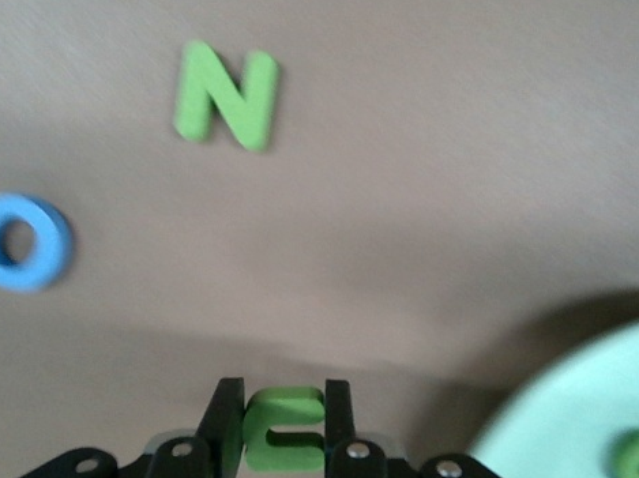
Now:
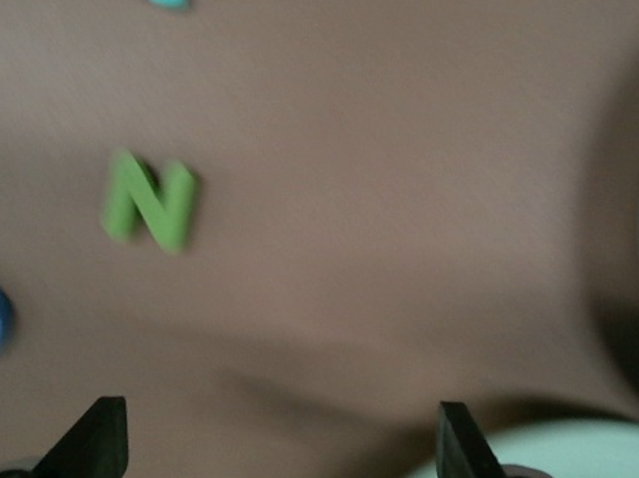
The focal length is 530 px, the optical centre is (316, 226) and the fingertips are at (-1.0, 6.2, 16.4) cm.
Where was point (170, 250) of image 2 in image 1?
[252, 145]
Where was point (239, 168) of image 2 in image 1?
[325, 56]
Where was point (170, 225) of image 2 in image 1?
[254, 118]
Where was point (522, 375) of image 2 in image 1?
[627, 268]
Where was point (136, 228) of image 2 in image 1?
[212, 126]
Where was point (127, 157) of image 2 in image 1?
[204, 50]
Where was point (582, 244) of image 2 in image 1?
out of view
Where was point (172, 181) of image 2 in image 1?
[254, 72]
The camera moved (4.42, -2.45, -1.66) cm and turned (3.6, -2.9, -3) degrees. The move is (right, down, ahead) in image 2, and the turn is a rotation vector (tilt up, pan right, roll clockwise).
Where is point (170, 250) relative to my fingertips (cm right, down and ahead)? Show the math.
Match in image 1: (252, 145)
Lens distortion: small
Corrected for the turn = (252, 145) rotated by (-3.6, 2.9, 3) degrees = (283, 177)
Disparity in x = 283 - 170 = 113 px
Pixels from centre = 283 - 316 = -33 px
Depth = (focal length * move right - pixels from centre * move ahead) / disparity = (530 * 4.42 - (-33) * (-1.66)) / 113 = (2342.6 - 54.78) / 113 = 2287.82 / 113 = 20.2 cm
Right of the camera = (x - centre x) * depth / focal length = (170 - 316) * 20.2 / 530 = -5.6 cm
Down from the camera = (y - centre y) * depth / focal length = (250 - 226) * 20.2 / 530 = 0.9 cm
From the fingertips = (right, down, depth) - fingertips = (-5.6, 0.9, 20.2) - (-1.0, 6.2, 16.4) = (-4.6, -5.3, 3.8) cm
Between the fingers? no
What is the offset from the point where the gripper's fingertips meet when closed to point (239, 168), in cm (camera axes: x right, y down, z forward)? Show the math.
Match in image 1: (325, 56)
Lens distortion: small
Corrected for the turn = (325, 56) rotated by (-3.6, 2.9, 3) degrees = (359, 93)
Disparity in x = 359 - 239 = 120 px
Pixels from centre = 359 - 316 = 43 px
Depth = (focal length * move right - pixels from centre * move ahead) / disparity = (530 * 4.42 - 43 * (-1.66)) / 120 = (2342.6 - (-71.38)) / 120 = 2413.98 / 120 = 20.1 cm
Right of the camera = (x - centre x) * depth / focal length = (239 - 316) * 20.1 / 530 = -2.9 cm
Down from the camera = (y - centre y) * depth / focal length = (168 - 226) * 20.1 / 530 = -2.2 cm
From the fingertips = (right, down, depth) - fingertips = (-2.9, -2.2, 20.1) - (-1.0, 6.2, 16.4) = (-1.9, -8.4, 3.7) cm
Between the fingers? no
